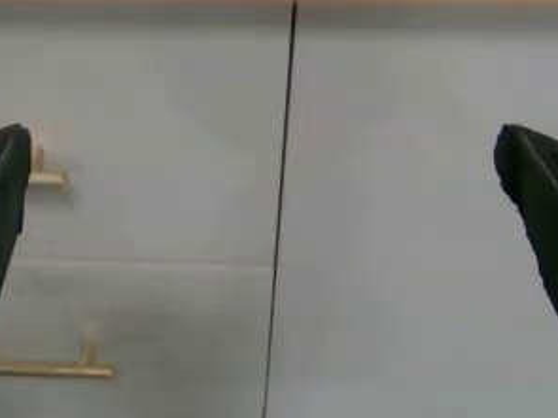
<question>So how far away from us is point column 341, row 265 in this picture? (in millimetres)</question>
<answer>approximately 495 millimetres</answer>
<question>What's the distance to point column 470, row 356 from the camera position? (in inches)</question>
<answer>approximately 24.7 inches</answer>
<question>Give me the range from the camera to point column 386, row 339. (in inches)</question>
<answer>approximately 23.4 inches</answer>
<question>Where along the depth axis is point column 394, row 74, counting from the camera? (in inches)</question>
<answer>approximately 13.6 inches</answer>
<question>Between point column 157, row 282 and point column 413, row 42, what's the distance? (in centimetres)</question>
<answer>approximately 28.4 centimetres</answer>
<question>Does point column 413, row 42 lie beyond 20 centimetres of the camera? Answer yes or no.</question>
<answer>yes</answer>
